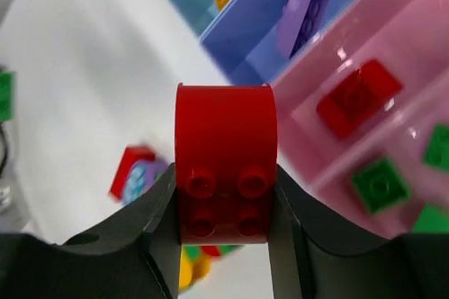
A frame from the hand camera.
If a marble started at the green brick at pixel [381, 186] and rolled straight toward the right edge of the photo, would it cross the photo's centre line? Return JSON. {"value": "no"}
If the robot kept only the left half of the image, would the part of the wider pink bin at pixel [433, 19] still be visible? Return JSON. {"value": "no"}
